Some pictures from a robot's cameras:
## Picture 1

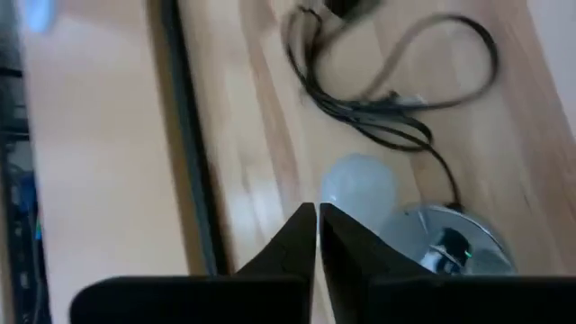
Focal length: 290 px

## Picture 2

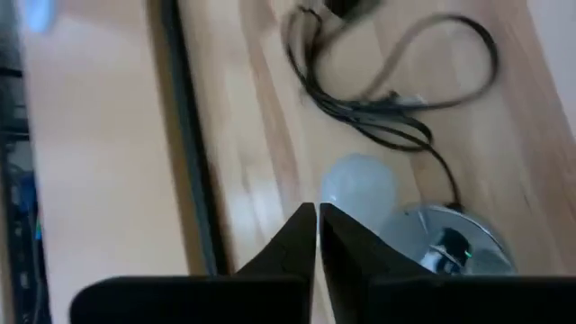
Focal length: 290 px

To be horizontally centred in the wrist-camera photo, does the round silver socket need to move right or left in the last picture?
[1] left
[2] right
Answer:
1
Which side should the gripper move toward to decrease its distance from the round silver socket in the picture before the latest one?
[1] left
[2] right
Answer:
2
